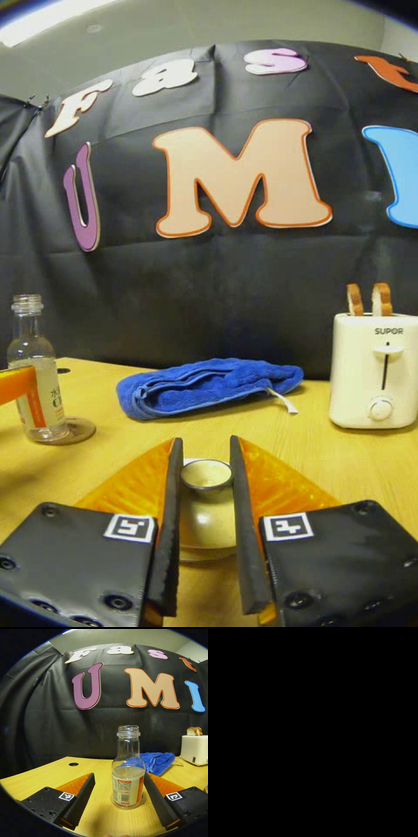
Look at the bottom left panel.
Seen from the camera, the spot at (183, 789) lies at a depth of 0.054m.
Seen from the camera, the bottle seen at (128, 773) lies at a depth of 0.121m.
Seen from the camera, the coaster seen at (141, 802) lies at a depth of 0.136m.
